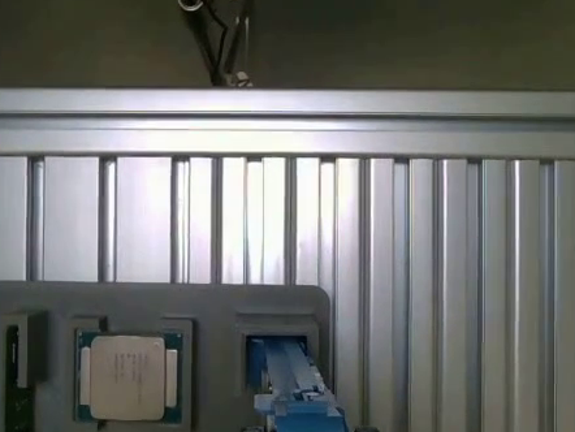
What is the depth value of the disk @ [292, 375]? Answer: 14.9 centimetres
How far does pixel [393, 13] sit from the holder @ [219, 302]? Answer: 106.6 centimetres
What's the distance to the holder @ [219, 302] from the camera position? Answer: 26.3 centimetres
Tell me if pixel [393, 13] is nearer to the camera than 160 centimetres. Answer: Yep
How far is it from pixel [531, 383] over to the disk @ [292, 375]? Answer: 18.6 centimetres
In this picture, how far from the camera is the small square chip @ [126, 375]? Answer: 24.5 centimetres
